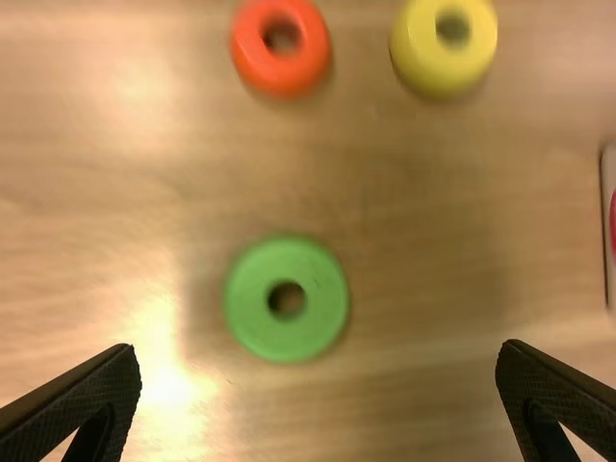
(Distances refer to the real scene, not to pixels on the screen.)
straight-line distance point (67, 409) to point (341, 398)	5.1 in
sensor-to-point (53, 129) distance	6.1 in
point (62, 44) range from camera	6.2 in
